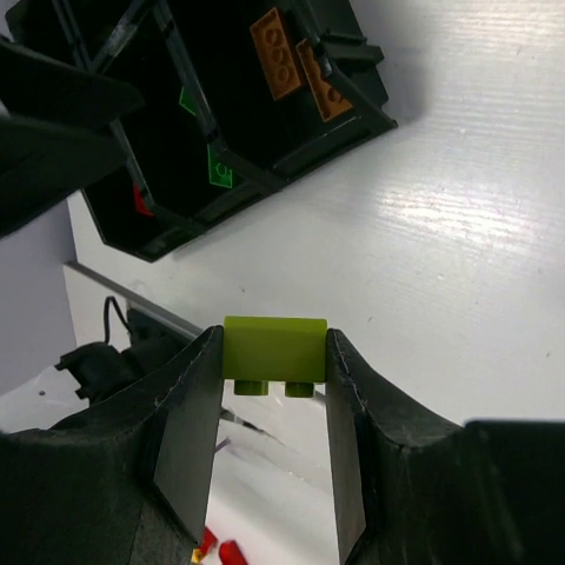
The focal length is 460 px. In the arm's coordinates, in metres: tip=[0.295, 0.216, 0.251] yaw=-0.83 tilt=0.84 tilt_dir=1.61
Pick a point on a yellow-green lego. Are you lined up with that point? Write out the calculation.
Yellow-green lego: at (278, 350)
Where the gripper would land if lowered vertically: (275, 337)
Error right in the picture ≈ 0.008 m
Error up in the picture ≈ 0.001 m
Picture right, in the arm's axes = (cos(yaw), sin(yaw)) = (cos(-0.83), sin(-0.83)) = (0.675, -0.738)
Picture up, in the arm's axes = (-sin(yaw), cos(yaw)) = (0.738, 0.675)
Move = error right · picture right + error up · picture up = 0.008 · (0.675, -0.738) + 0.001 · (0.738, 0.675) = (0.006, -0.005) m
Target = tip + move = (0.295, 0.216) + (0.006, -0.005) = (0.301, 0.211) m
Length of the move = √(0.006² + (-0.005)²) = 0.008 m
Lined up (within 0.02 m)? 0.008 < 0.02, so yes
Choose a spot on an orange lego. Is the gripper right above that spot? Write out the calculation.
Orange lego: at (273, 44)
Where the gripper would land if lowered vertically: (275, 337)
Error right in the picture ≈ -0.193 m
Error up in the picture ≈ 0.115 m
Picture right, in the arm's axes = (cos(yaw), sin(yaw)) = (cos(-0.83), sin(-0.83)) = (0.675, -0.738)
Picture up, in the arm's axes = (-sin(yaw), cos(yaw)) = (0.738, 0.675)
Move = error right · picture right + error up · picture up = -0.193 · (0.675, -0.738) + 0.115 · (0.738, 0.675) = (-0.045, 0.220) m
Target = tip + move = (0.295, 0.216) + (-0.045, 0.220) = (0.250, 0.436) m
Length of the move = √((-0.045)² + 0.220²) = 0.225 m
Lined up (within 0.02 m)? 0.225 ≥ 0.02, so no
